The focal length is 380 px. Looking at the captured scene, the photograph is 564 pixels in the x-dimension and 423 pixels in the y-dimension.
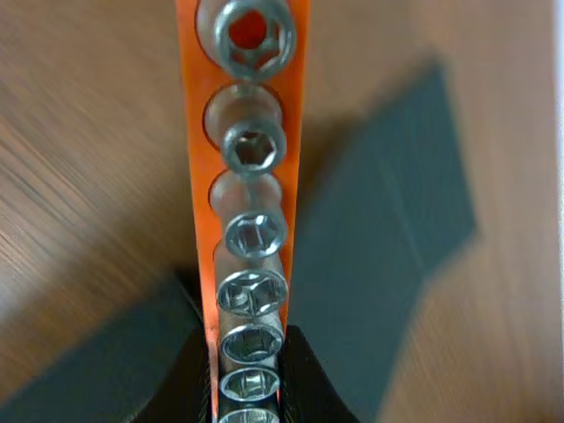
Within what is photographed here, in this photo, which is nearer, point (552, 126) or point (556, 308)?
point (552, 126)

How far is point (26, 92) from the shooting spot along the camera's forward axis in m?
0.170

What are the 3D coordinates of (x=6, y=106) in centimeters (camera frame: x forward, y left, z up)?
(16.8, 13.0, 5.0)

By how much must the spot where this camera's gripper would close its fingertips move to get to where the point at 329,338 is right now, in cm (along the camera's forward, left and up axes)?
(16.6, -4.1, -5.2)

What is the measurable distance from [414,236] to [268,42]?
324 mm

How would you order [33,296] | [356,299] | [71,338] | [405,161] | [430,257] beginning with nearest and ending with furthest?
[33,296] < [71,338] < [356,299] < [405,161] < [430,257]

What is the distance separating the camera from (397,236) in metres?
0.341

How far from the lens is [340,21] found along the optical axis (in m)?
0.241

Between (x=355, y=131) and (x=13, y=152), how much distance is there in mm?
212

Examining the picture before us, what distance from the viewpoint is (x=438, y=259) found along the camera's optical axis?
387 mm

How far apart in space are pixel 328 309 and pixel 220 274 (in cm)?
19.9

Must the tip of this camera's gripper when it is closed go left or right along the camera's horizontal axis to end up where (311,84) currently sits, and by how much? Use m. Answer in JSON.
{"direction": "right", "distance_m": 0.028}

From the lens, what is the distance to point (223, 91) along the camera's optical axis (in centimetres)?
6.2

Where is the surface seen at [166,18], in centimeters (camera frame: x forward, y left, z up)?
(19.0, 5.9, 9.9)

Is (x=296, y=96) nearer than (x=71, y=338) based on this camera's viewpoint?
Yes

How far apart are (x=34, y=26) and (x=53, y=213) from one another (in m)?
0.091

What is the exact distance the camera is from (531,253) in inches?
18.91

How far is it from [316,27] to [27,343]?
257mm

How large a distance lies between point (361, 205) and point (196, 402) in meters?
0.246

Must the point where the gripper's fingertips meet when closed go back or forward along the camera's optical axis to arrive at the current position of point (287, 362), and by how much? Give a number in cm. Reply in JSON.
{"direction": "back", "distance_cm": 2.2}

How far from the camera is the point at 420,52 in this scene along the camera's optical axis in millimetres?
282

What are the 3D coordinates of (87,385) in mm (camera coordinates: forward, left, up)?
(192, 103, -92)

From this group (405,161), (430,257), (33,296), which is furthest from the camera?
(430,257)

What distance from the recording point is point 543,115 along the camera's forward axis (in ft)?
1.273

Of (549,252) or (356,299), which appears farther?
(549,252)

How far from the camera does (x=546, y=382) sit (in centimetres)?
68.3

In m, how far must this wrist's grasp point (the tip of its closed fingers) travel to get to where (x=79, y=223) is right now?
0.152
